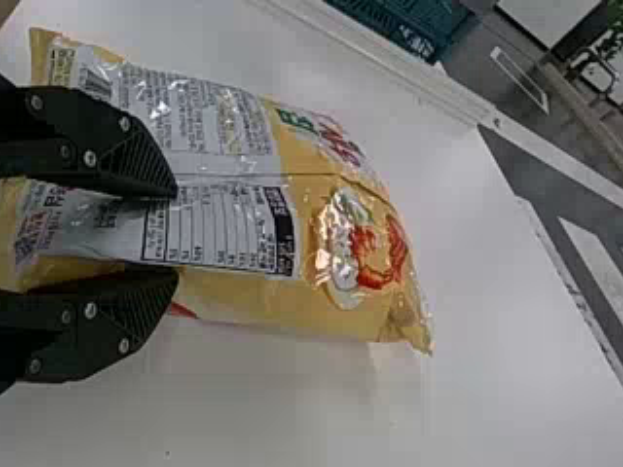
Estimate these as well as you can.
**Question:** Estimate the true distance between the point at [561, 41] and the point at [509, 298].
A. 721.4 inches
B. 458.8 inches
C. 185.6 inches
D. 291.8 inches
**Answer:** B.

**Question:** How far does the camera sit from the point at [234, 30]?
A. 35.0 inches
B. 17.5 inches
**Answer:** B.

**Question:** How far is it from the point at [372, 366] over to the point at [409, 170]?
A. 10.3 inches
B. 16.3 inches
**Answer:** A.

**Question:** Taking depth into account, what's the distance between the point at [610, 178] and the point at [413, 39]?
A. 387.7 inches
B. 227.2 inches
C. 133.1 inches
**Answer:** B.

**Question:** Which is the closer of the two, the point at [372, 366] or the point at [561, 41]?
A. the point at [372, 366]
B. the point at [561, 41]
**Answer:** A.

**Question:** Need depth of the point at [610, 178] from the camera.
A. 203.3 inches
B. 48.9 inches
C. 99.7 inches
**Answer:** A.

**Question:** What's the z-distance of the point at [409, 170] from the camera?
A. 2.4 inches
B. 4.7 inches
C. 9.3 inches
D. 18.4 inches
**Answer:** D.

